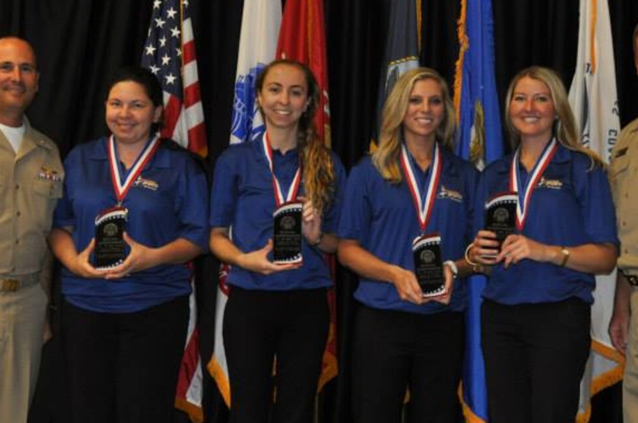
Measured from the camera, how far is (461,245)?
8.92 ft

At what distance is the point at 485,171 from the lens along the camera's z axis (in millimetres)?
2814

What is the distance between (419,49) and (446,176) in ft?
2.76

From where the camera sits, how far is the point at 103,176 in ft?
9.33

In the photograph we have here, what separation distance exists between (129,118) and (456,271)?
4.11 feet

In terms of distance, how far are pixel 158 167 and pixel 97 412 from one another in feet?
2.83

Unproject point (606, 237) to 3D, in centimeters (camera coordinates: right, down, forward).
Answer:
(94, 9, 256)

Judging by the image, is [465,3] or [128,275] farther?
[465,3]

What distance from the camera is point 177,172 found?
287 centimetres

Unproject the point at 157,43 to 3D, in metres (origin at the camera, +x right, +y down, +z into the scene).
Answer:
(-0.71, -0.74, 3.53)

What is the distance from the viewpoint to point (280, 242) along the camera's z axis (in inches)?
101

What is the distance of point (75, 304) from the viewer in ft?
8.92

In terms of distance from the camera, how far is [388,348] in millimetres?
2587

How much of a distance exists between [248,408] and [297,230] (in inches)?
24.7

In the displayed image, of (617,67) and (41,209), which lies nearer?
(41,209)

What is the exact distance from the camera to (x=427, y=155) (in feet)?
9.13

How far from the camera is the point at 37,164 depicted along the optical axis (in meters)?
2.97

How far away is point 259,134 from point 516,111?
104 cm

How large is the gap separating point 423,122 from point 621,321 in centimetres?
106

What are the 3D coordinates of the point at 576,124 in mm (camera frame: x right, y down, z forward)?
(976, -329, 2957)

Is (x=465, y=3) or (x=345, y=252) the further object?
(x=465, y=3)
